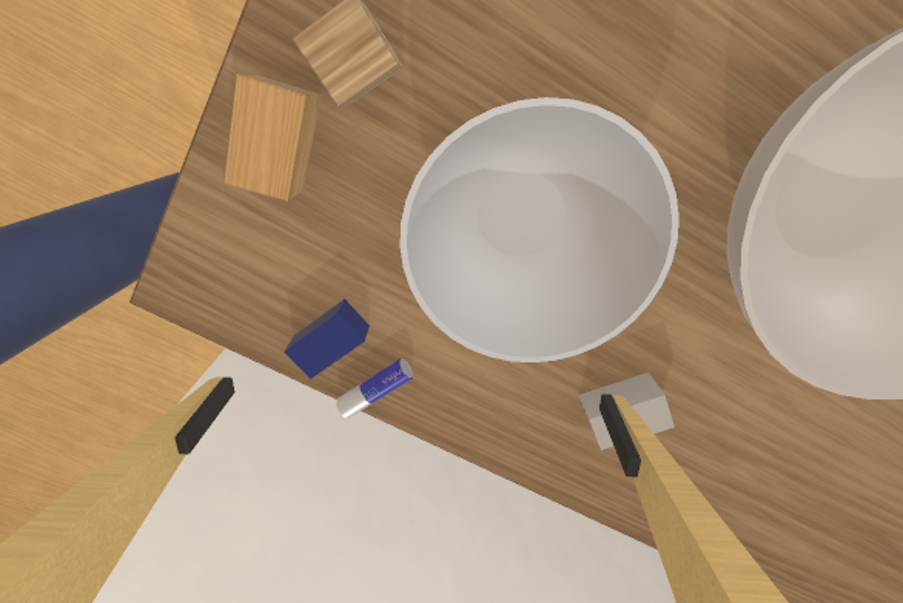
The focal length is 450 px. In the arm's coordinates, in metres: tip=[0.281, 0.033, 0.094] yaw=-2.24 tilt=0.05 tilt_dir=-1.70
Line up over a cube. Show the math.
Cube: at (349, 51)
Where the gripper would land: (431, 230)
Error right in the picture ≈ -0.035 m
Error up in the picture ≈ 0.082 m
Picture right, in the arm's axes = (cos(yaw), sin(yaw)) = (cos(-2.24), sin(-2.24)) = (-0.620, -0.784)
Picture up, in the arm's axes = (-sin(yaw), cos(yaw)) = (0.784, -0.620)
Move = error right × picture right + error up × picture up = -0.035 × (-0.620, -0.784) + 0.082 × (0.784, -0.620) = (0.086, -0.023) m
Target = tip + move = (0.281, 0.033) + (0.086, -0.023) = (0.367, 0.010) m
Distance to move = √(0.086² + (-0.023)²) = 0.089 m
Lined up before moving (within 0.02 m)? 0.089 ≥ 0.02, so no
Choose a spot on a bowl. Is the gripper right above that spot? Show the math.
Bowl: at (540, 230)
Where the gripper would land: (431, 230)
Error right in the picture ≈ 0.059 m
Error up in the picture ≈ -0.005 m
Picture right, in the arm's axes = (cos(yaw), sin(yaw)) = (cos(-2.24), sin(-2.24)) = (-0.620, -0.784)
Picture up, in the arm's axes = (-sin(yaw), cos(yaw)) = (0.784, -0.620)
Move = error right × picture right + error up × picture up = 0.059 × (-0.620, -0.784) + (-0.005) × (0.784, -0.620) = (-0.040, -0.043) m
Target = tip + move = (0.281, 0.033) + (-0.040, -0.043) = (0.241, -0.010) m
Distance to move = √((-0.040)² + (-0.043)²) = 0.059 m
Lined up (within 0.02 m)? 0.059 ≥ 0.02, so no
